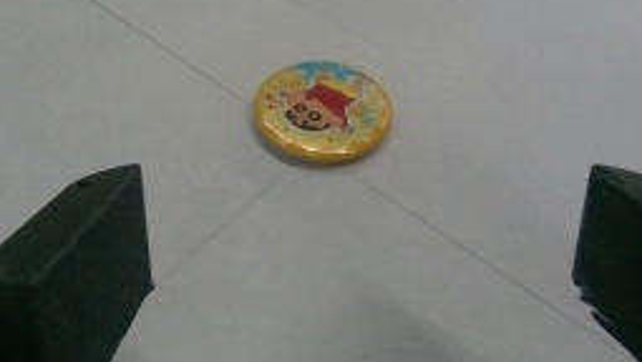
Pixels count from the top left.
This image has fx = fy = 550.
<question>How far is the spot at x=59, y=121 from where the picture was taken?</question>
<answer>17.3 centimeters</answer>
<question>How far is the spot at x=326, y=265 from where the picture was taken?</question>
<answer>14.6 centimeters</answer>
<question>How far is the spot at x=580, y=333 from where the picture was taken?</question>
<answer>13.8 centimeters</answer>
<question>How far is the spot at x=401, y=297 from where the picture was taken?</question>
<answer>14.1 centimeters</answer>
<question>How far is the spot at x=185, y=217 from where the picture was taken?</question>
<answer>15.3 centimeters</answer>
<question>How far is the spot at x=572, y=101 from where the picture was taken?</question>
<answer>18.5 centimeters</answer>
